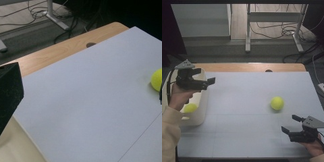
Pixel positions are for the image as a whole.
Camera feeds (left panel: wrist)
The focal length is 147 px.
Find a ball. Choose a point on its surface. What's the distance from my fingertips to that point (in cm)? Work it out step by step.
Where the fingertips would meet: pixel (88, 74), depth ≈ 10.8 cm
Ball: pixel (156, 79), depth ≈ 38.4 cm
Ahead = object depth - fingertip depth = 38.4 - 10.8 = 27.6 cm
Right of the fingertips ≈ 19.2 cm
Down from the fingertips ≈ 0.0 cm
Total distance = √(ahead² + right² + down²) = √(27.6² + 19.2² + 0.0²) = 33.6 cm
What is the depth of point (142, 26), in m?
1.272
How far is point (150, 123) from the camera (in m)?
0.344
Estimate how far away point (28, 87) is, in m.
0.369
